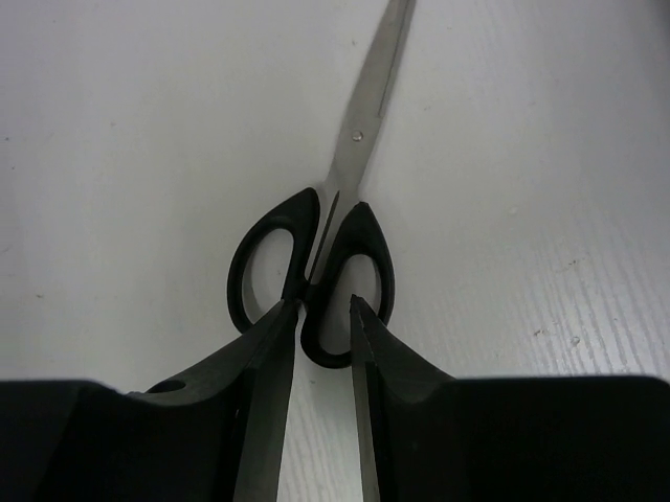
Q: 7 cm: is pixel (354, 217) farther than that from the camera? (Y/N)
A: Y
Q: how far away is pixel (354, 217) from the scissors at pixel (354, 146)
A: 2.8 cm
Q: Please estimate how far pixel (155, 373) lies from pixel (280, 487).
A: 7.0 cm
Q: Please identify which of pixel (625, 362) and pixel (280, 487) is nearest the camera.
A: Pixel (625, 362)
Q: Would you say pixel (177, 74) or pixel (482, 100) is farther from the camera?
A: Pixel (177, 74)
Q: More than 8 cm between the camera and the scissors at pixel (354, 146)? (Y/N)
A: Y
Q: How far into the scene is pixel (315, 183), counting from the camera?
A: 16.3 cm
